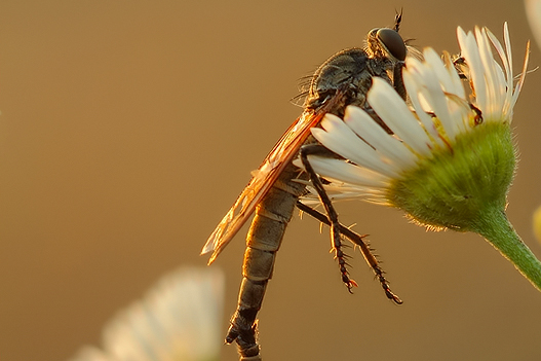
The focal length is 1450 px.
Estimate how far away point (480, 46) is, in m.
0.067
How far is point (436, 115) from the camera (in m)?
0.067
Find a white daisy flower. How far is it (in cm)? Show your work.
Position in the image: (432, 136)
Endpoints: (334, 200), (525, 72)
Span in pixels = √((525 - 334)² + (200 - 72)²) = 230 px
Real span ≈ 1.1 cm
Depth = focal length · real span / span in pixels = 1450 · 1.1 / 230 = 6.9 cm
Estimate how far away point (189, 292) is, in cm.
9.7
